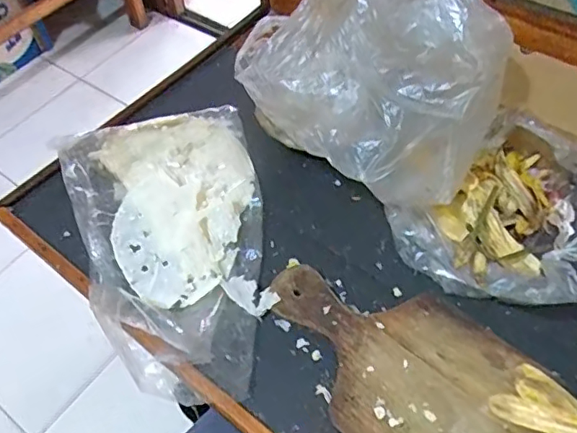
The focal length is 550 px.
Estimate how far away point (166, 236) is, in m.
0.584
